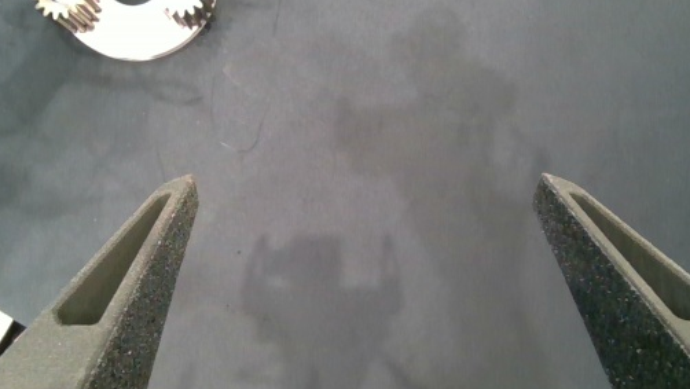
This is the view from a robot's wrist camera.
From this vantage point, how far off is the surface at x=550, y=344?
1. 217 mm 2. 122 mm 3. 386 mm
3
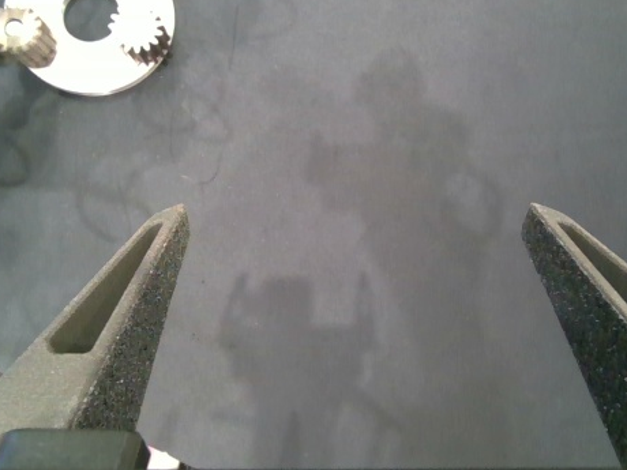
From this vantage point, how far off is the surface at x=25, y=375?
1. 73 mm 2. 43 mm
1
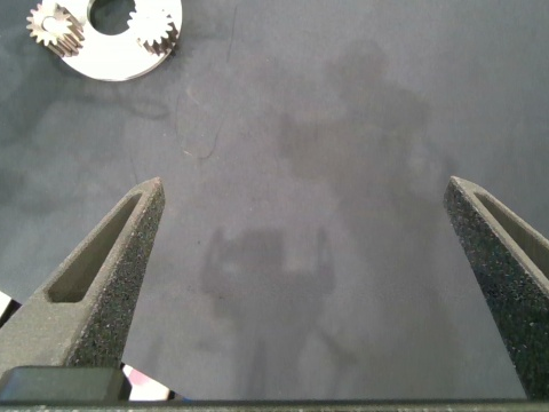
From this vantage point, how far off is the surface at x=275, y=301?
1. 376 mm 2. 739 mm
1
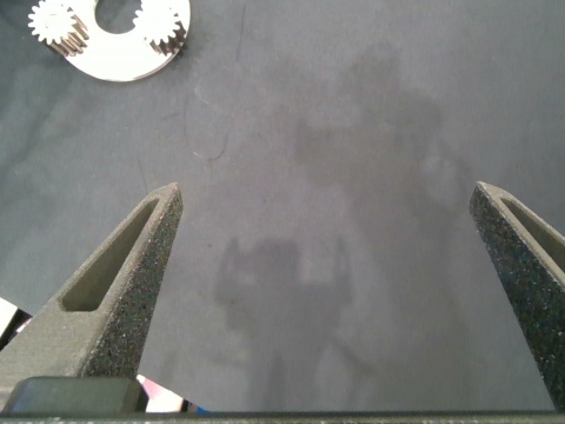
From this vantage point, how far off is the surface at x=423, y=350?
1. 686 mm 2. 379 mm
2
